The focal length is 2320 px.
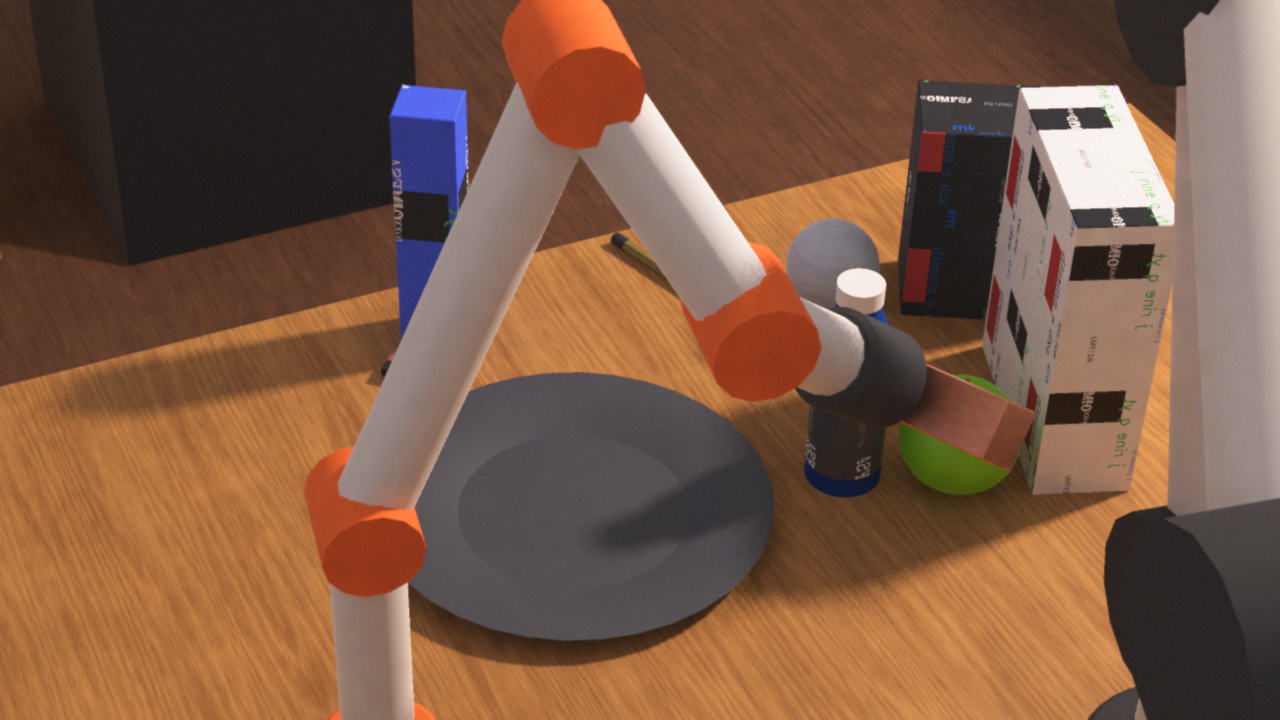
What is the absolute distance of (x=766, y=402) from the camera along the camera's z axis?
1578 mm

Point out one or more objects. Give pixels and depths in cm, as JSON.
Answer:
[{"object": "plate", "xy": [589, 508], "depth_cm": 148.3}]

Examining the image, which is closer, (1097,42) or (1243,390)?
(1243,390)

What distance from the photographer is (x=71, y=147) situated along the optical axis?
332.3cm

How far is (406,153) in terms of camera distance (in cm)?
151.4

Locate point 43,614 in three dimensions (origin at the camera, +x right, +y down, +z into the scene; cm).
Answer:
(-36.1, 15.4, 140.2)

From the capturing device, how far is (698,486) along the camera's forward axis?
149.8cm

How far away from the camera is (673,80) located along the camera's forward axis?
353.2cm

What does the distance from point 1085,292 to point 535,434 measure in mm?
375

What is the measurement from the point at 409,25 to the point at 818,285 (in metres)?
1.581

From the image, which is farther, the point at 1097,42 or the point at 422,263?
the point at 1097,42

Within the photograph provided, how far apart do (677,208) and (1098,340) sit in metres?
0.463

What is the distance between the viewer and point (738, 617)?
141.4 centimetres

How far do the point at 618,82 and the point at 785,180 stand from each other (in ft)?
7.571

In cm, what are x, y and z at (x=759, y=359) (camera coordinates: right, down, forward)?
(5.6, 0.0, 107.9)

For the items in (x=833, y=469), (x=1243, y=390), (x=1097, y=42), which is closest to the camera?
(x=1243, y=390)

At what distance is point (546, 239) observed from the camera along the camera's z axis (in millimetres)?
3193

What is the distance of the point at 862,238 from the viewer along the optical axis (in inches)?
64.12
